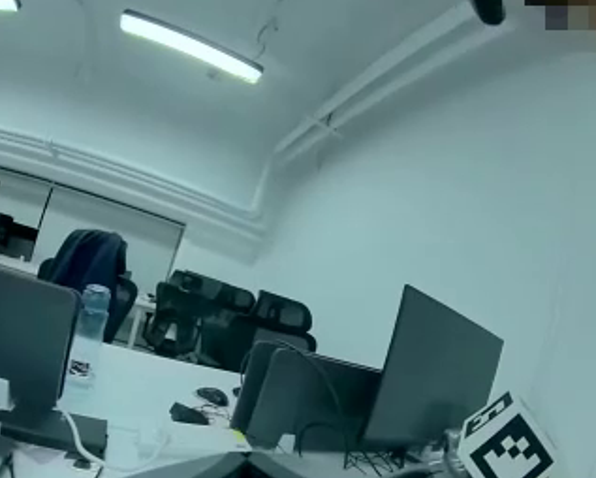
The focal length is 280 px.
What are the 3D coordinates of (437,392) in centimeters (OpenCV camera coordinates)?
(37.9, 37.4, 64.8)

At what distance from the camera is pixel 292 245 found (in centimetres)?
305.0

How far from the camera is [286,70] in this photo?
273.3 cm

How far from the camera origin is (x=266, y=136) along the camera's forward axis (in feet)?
12.277

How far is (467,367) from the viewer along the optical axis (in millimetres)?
729

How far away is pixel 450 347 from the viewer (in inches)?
26.83

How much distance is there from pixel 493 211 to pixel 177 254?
316.9cm

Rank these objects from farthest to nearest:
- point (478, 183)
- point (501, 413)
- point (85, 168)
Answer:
point (85, 168), point (478, 183), point (501, 413)

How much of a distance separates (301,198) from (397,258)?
1.734m

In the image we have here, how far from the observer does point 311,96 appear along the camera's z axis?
2974 mm

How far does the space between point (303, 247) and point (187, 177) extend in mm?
1615

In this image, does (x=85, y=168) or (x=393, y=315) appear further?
(x=85, y=168)

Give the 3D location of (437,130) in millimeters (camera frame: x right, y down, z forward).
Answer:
(950, -760, 1936)

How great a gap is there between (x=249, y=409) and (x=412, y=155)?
2.020 m

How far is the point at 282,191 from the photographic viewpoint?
3.795 metres

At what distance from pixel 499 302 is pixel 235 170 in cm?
307.4

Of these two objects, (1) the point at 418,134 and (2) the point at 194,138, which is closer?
(1) the point at 418,134

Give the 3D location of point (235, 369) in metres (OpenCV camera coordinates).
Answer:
(-0.289, 0.626, 1.240)

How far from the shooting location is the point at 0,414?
0.240 meters

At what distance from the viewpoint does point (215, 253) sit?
3561 millimetres

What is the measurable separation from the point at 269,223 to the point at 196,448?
3.390 m

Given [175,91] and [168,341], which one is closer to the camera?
[168,341]

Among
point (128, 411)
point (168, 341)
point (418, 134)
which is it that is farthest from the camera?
point (168, 341)
